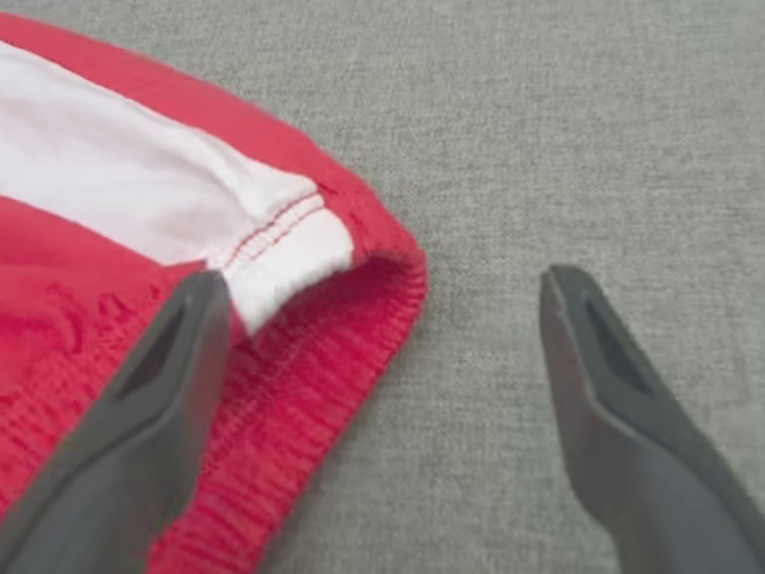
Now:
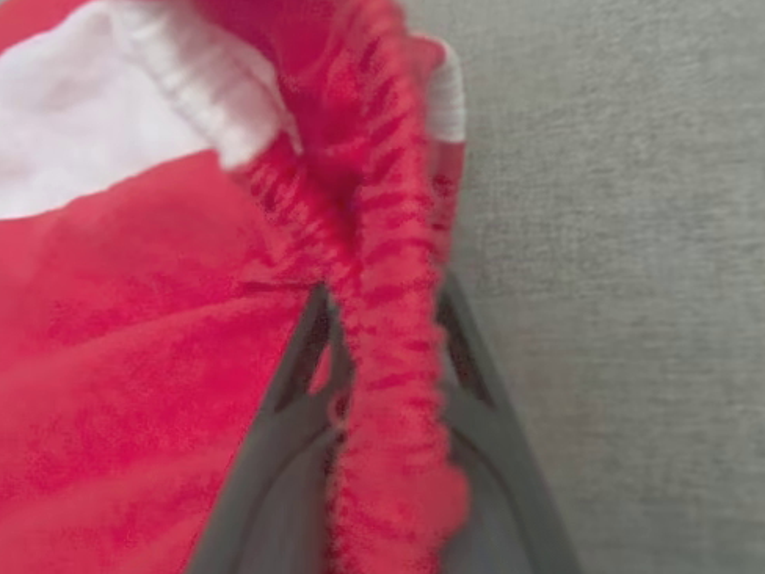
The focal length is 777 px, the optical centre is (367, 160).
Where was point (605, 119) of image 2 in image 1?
[486, 194]
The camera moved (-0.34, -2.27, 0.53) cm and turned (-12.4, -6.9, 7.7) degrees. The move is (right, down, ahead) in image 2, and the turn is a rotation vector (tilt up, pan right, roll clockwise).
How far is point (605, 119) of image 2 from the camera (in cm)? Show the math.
Match in image 1: (486, 194)
Lens distortion: small
With the camera's turn undone = (486, 194) rotated by (12.4, 6.9, -7.7) degrees = (579, 0)
Parallax in y = 0 − 119 = -119 px
Pixels from centre = 0 − 160 = -160 px
Depth = (focal length × move down − pixels from centre × move ahead) / parallax = (777 × (-2.27) − (-160) × 0.53) / (-119) = (-1763.79 − (-84.8)) / (-119) = -1678.99 / (-119) = 14.1 cm
